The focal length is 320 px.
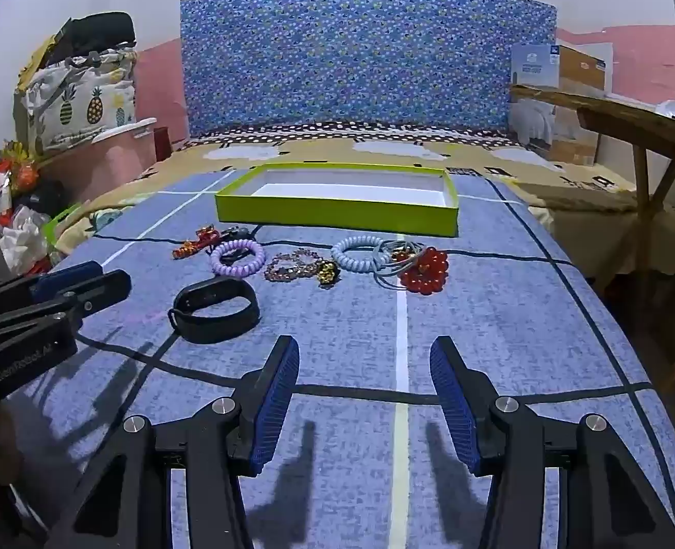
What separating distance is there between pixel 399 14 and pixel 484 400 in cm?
161.0

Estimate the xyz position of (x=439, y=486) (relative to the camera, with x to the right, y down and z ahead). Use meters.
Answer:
(0.042, 0.094, 0.111)

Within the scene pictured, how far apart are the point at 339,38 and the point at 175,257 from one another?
4.581 ft

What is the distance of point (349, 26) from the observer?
113.4cm

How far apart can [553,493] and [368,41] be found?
62.86 inches

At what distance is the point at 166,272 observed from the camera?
0.878 feet

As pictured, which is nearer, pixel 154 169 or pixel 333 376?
pixel 333 376

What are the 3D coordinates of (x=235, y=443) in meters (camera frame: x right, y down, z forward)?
(-0.026, 0.042, 0.068)

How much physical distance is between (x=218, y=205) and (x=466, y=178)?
39.2 centimetres

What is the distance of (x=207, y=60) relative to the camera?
123.3cm

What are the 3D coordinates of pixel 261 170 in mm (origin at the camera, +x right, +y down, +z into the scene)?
(-118, -159, 459)

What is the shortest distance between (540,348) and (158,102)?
1875 millimetres

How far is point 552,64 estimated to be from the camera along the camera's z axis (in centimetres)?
82.3

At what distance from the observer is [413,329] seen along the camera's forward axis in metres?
0.20

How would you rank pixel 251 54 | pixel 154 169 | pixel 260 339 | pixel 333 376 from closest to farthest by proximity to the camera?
pixel 333 376 → pixel 260 339 → pixel 154 169 → pixel 251 54

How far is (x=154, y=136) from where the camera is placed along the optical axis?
119.9cm

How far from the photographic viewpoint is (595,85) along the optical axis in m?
0.80

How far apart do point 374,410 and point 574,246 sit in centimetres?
70.2

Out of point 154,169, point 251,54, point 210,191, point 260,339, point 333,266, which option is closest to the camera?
point 260,339

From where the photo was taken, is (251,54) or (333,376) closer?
(333,376)

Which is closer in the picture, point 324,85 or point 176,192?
point 176,192

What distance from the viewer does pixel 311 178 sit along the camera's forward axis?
461 mm

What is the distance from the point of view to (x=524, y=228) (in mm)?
325
